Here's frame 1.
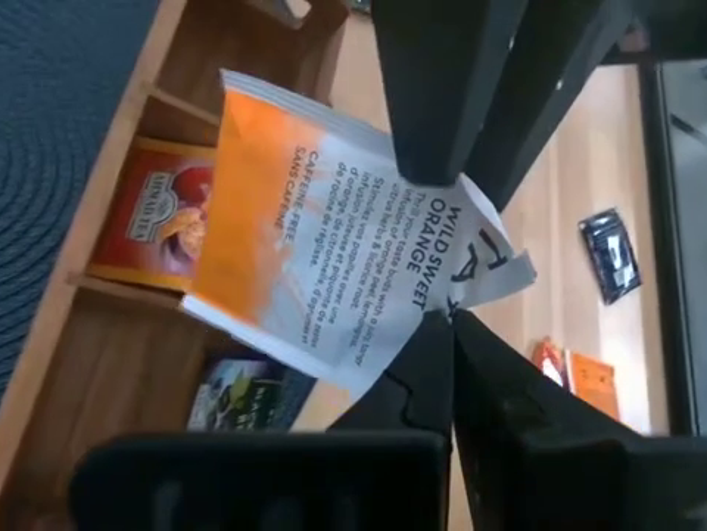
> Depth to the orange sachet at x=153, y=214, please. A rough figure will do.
8 inches
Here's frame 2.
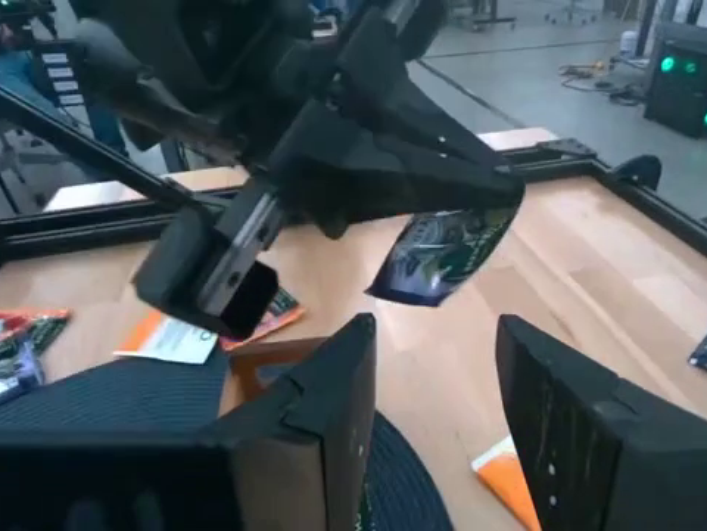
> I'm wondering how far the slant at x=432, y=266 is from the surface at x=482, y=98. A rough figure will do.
150 inches
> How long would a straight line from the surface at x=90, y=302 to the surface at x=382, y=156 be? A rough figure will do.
16 inches
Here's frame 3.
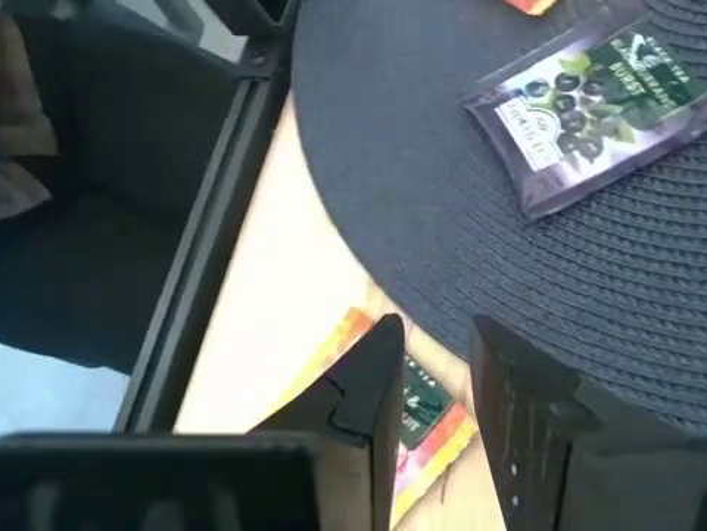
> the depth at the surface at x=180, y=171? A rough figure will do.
22 inches
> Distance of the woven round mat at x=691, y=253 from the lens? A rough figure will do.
6 inches
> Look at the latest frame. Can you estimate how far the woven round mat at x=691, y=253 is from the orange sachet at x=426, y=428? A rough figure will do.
4 inches
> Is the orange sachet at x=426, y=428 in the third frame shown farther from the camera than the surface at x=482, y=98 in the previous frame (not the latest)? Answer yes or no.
no
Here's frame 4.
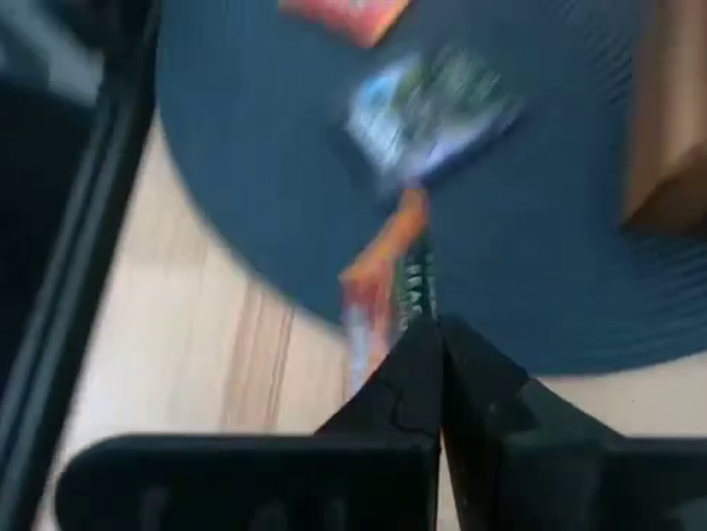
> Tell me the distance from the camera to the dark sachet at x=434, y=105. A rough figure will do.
9 inches
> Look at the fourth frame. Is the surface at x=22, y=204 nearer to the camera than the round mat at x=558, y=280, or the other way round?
the round mat at x=558, y=280
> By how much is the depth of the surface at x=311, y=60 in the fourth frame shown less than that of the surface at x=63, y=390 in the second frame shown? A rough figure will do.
5 inches
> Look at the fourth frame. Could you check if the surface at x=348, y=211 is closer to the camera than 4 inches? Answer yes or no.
no
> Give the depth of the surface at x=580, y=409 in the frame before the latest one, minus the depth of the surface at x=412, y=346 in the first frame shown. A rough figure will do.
-1 inch
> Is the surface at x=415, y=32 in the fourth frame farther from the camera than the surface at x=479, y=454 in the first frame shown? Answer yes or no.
yes
